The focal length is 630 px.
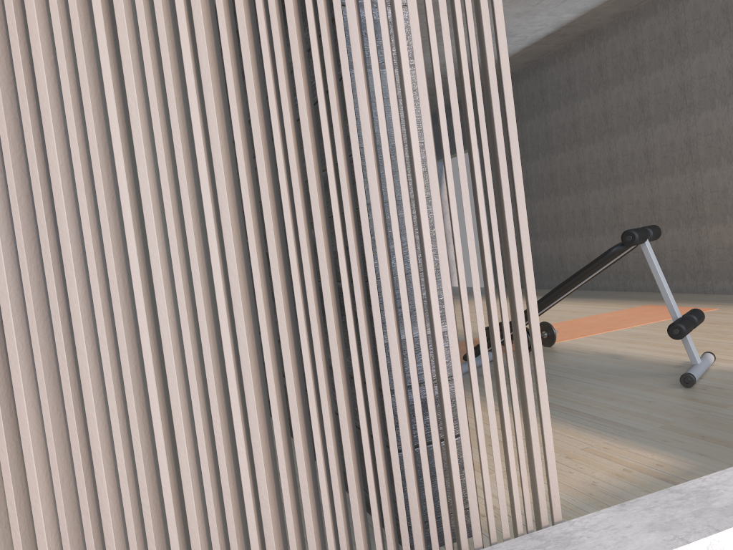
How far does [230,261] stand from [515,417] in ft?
1.98

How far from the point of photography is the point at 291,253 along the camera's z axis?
3.41 feet

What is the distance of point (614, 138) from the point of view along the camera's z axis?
6603 mm

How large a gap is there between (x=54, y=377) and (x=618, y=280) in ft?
21.9

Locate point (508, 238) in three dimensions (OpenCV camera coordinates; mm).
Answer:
(267, -68, 1193)

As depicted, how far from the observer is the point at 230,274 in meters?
1.01

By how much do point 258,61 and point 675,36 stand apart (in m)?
5.83

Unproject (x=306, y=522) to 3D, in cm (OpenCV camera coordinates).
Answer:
(-10, 41, 105)

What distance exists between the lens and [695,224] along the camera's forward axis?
229 inches

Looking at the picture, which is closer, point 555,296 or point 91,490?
point 91,490

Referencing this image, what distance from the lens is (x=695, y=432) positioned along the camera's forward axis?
232cm

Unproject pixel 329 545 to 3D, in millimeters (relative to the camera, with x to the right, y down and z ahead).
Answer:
(-62, 452, 1062)

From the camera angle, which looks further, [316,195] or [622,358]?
[622,358]

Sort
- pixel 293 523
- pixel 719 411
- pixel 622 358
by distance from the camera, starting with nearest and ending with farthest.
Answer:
pixel 293 523 < pixel 719 411 < pixel 622 358

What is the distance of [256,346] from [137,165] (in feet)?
1.12

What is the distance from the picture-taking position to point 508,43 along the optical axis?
22.0 feet

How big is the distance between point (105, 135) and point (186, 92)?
148 millimetres

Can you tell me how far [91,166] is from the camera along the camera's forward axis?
3.16 feet

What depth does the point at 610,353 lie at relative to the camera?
3.83 metres

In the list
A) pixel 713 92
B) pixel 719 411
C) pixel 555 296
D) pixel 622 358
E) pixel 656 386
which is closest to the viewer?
pixel 719 411

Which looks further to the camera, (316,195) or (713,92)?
(713,92)

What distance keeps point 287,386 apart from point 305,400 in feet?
0.22

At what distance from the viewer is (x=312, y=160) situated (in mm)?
1055
